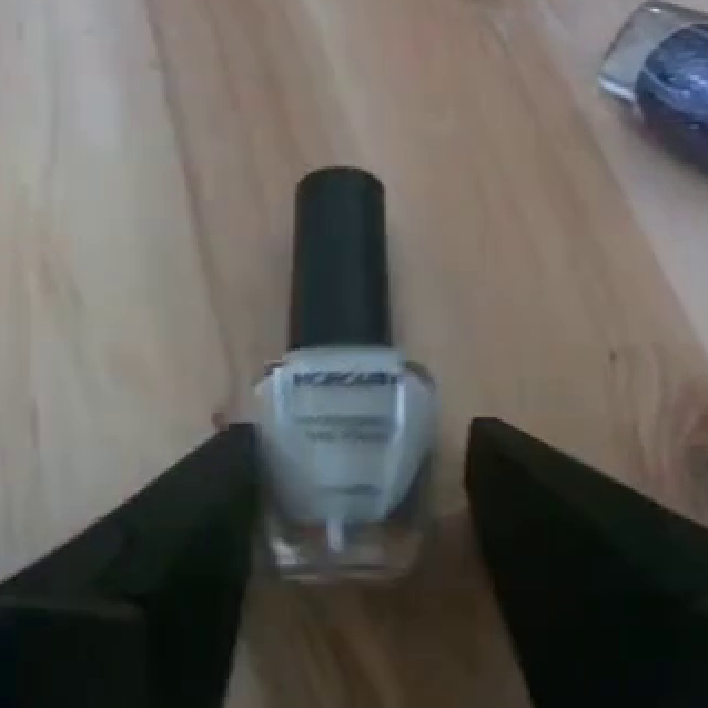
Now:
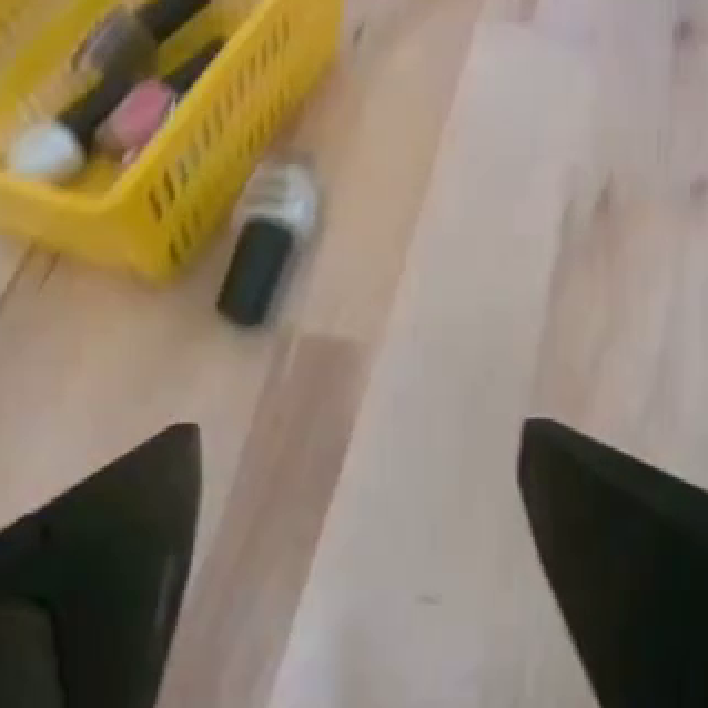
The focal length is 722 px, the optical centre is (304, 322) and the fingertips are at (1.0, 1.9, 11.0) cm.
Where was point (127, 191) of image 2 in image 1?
out of view
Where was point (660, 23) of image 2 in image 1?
out of view
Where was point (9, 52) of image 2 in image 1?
out of view
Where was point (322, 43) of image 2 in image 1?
out of view
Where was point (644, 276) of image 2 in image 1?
[13, 21]
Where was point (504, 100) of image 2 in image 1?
out of view
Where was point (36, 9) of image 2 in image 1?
out of view
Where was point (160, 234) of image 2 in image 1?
out of view
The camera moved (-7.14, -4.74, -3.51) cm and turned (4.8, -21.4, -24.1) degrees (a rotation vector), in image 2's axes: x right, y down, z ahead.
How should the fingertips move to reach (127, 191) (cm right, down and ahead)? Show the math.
In image 1: out of view, so can't triangulate
Estimated depth: about 18.3 cm
Right of the camera = (x - centre x) * depth / focal length = (127 - 304) * 18.3 / 722 = -4.5 cm
Down from the camera = (y - centre y) * depth / focal length = (191 - 322) * 18.3 / 722 = -3.3 cm
Offset = (right, down, depth) - fingertips = (-4.5, -3.3, 18.3) - (1.0, 1.9, 11.0) = (-5.5, -5.2, 7.3) cm
If I closed now, would that point be between the fingertips? no
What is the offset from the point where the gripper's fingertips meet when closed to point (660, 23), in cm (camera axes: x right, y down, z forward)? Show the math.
In image 1: out of view, so can't triangulate
Estimated depth: about 25.9 cm
Right of the camera: about 12.9 cm
Down from the camera: about -10.9 cm
Offset = (right, down, depth) - fingertips = (12.9, -10.9, 25.9) - (1.0, 1.9, 11.0) = (11.9, -12.8, 14.9) cm
If I closed now, would that point be between the fingertips? no
